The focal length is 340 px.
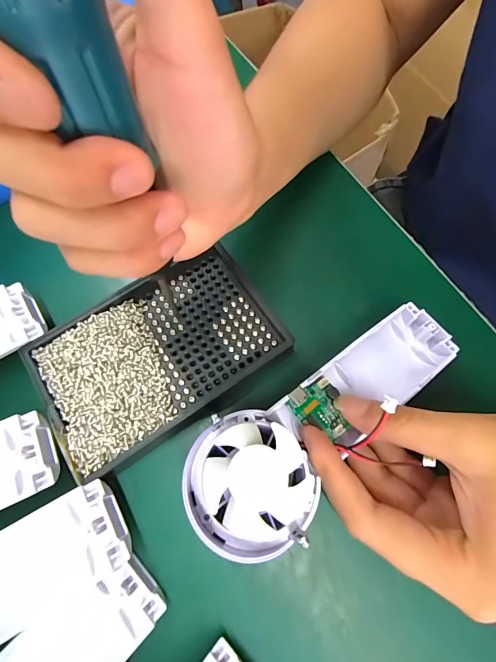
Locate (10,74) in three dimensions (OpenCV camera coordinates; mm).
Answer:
(-54, -59, 78)

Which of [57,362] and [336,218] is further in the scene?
[336,218]

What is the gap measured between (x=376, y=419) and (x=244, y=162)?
13.0 cm

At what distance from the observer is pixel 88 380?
0.195m

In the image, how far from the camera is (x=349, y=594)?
0.179 metres

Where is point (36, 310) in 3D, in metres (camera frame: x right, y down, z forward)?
(-0.131, -0.012, 0.212)

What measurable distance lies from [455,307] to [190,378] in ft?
0.626

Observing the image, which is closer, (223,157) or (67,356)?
(223,157)

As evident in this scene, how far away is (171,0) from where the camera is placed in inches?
3.71

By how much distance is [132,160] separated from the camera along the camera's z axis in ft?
0.331

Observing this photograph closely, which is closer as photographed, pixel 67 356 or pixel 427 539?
pixel 427 539

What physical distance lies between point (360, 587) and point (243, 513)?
89 mm

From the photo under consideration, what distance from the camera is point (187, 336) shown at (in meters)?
0.212

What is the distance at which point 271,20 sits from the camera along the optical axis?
80.1cm

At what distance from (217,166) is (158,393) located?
0.127 metres

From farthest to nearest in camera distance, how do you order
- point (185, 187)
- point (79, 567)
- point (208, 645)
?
point (79, 567) → point (208, 645) → point (185, 187)

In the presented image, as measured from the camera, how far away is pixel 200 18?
98 mm

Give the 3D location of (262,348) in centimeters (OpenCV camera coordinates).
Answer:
(0.9, 1.1, 21.0)

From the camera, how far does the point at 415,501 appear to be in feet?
0.568

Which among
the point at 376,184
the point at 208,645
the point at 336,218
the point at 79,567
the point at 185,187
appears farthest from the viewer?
the point at 376,184

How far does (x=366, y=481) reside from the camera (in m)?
0.183

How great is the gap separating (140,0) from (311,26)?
17.8 cm
